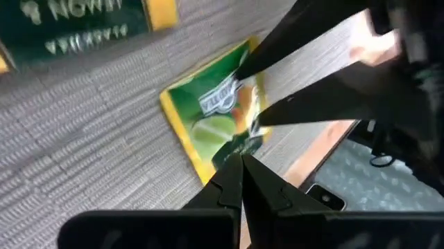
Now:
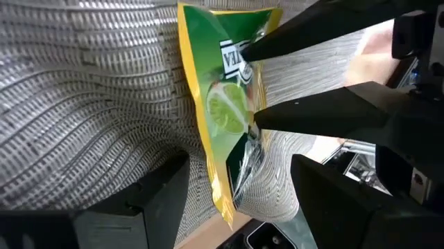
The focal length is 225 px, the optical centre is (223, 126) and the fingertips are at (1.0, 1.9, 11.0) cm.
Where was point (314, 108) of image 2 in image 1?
[308, 99]
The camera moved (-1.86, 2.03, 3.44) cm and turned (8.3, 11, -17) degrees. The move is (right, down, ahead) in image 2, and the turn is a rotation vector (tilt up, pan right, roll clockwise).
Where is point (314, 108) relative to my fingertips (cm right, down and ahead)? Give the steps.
In image 1: (308, 99)
Lens distortion: small
Without the rotation = (308, 99) rotated by (-8.3, -11, 17) degrees = (261, 150)
Shift in x = 261 - 314 = -53 px
Pixels from centre = 261 - 223 = 38 px
Depth = (focal length × move right - pixels from centre × move ahead) / shift = (225 × (-1.86) - 38 × 3.44) / (-53) = (-418.5 - 130.72) / (-53) = -549.22 / (-53) = 10.4 cm
Right of the camera = (x - centre x) × depth / focal length = (314 - 223) × 10.4 / 225 = 4.2 cm
Down from the camera = (y - centre y) × depth / focal length = (108 - 126) × 10.4 / 225 = -0.8 cm
Offset = (right, down, depth) - fingertips = (4.2, -0.8, 10.4) - (1.0, 1.9, 11.0) = (3.2, -2.7, -0.6) cm
Between the fingers? no
